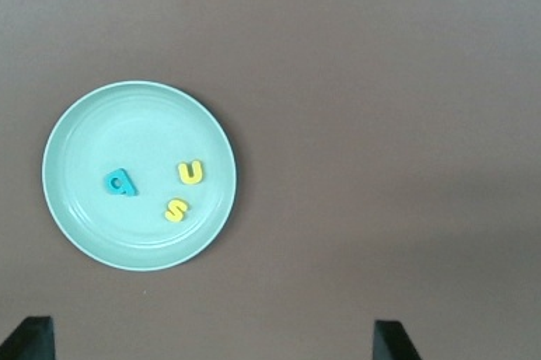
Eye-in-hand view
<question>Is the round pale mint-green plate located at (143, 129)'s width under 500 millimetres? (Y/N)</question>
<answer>Y.</answer>
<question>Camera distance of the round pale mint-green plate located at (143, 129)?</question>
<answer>22.3 inches.</answer>
